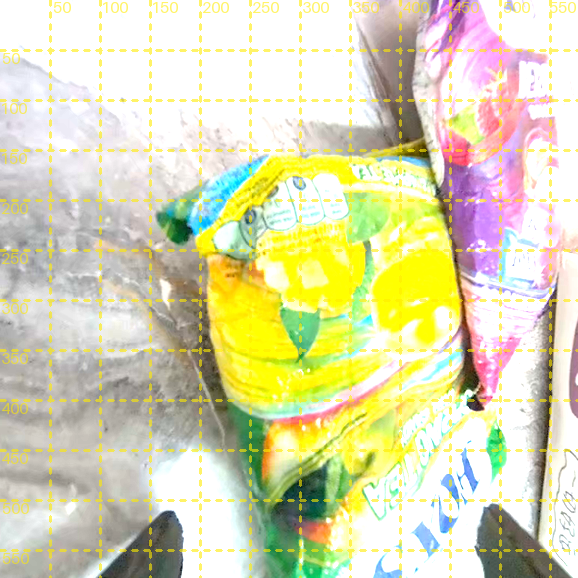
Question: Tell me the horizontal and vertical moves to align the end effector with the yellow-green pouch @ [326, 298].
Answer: left by 1 millimeter; up by 50 millimeters

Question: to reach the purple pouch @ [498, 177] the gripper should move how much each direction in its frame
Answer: right by 54 millimeters; up by 71 millimeters; forward by 64 millimeters

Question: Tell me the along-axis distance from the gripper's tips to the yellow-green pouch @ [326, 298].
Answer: 22 millimeters

